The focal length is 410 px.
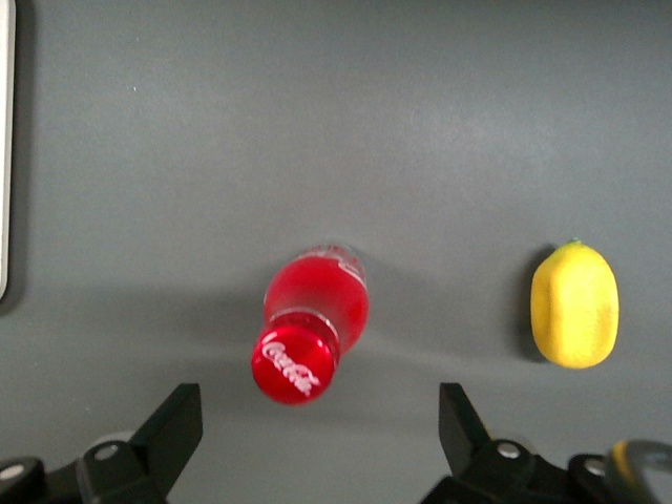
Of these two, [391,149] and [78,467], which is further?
[391,149]

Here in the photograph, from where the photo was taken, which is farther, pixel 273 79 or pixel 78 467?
pixel 273 79

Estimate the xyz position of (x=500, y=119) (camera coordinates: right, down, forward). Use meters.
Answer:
(0.116, -0.097, 0.292)

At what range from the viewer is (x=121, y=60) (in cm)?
29.5

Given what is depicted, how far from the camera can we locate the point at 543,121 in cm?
29.1

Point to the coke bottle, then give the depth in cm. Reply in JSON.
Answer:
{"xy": [309, 326], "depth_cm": 12.6}

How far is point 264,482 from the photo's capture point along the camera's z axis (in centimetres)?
31.8

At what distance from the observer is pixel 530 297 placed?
0.301 meters

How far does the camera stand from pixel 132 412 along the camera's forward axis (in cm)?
31.6

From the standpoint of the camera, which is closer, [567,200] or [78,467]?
[78,467]

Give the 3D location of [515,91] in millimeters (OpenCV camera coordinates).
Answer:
(126, -116, 290)

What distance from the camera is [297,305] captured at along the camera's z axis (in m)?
0.141

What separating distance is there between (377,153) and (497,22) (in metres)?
0.126

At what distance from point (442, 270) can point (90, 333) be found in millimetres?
275

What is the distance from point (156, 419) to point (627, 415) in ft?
1.124

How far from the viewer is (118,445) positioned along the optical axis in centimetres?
9.9

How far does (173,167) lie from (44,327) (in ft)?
0.532

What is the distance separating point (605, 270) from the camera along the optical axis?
0.843 feet
